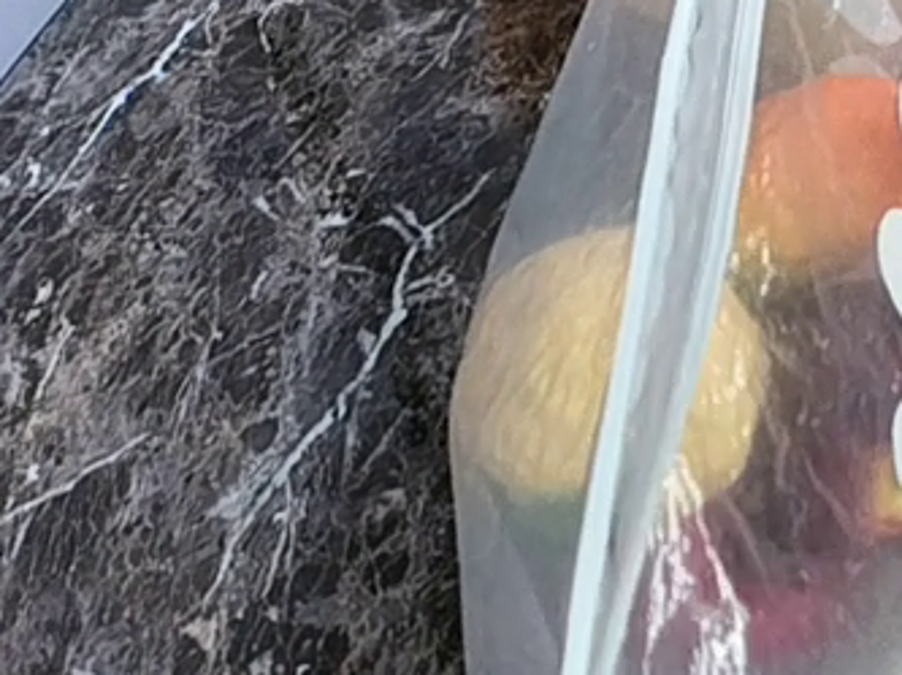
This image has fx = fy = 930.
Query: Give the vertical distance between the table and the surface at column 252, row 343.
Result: 0cm
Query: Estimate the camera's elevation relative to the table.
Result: 30cm
